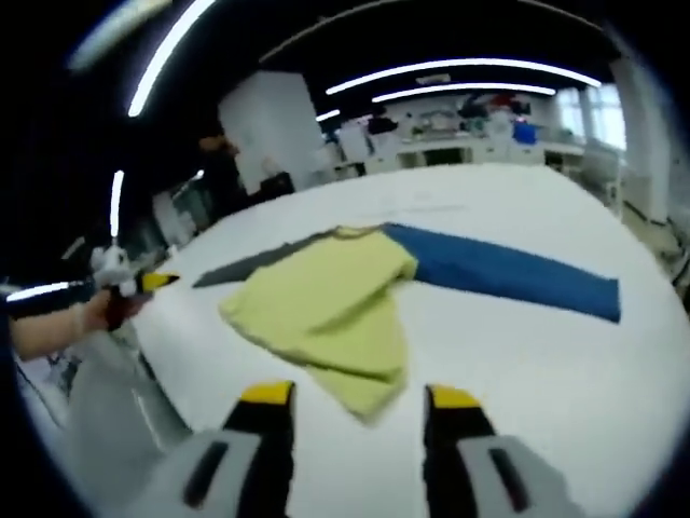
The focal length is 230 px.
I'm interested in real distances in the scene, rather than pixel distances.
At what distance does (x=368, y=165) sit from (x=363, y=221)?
6.904 ft

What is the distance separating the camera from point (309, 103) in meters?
2.742

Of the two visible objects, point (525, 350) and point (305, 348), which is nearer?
point (525, 350)

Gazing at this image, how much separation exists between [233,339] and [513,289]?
39.6 cm

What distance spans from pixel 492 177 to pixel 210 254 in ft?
3.736

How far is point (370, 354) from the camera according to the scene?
8.47 inches

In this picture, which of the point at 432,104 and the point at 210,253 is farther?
the point at 432,104

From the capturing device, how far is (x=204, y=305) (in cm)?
43.4

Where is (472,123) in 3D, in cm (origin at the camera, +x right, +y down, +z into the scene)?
(305.0, -403.2, 427.1)

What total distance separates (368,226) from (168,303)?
65.1 centimetres

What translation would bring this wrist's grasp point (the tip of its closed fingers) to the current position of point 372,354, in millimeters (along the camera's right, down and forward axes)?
(6, 20, 87)

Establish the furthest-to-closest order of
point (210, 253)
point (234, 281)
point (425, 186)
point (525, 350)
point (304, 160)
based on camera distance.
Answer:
point (304, 160) > point (210, 253) > point (425, 186) > point (234, 281) > point (525, 350)

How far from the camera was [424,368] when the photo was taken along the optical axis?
0.624 ft

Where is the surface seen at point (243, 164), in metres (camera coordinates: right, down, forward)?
(-1.646, -1.674, 2.719)

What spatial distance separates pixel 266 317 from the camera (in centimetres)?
30.7

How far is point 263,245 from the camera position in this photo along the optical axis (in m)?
0.634

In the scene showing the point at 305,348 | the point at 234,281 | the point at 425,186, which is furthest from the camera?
the point at 425,186

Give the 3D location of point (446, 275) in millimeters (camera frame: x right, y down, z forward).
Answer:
(121, -4, 283)

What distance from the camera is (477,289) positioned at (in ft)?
0.820

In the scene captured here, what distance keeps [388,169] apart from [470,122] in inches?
173.38

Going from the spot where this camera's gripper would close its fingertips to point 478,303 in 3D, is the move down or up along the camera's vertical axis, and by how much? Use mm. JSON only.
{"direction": "up", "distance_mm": 26}

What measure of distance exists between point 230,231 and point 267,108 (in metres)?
2.237

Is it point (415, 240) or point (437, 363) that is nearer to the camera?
point (437, 363)

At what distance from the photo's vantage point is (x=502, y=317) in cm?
20.3

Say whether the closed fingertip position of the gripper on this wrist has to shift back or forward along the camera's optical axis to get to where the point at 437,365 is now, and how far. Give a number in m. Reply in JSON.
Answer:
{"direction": "forward", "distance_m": 0.061}

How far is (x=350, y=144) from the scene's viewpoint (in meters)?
2.265

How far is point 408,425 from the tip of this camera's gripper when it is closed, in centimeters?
7.2
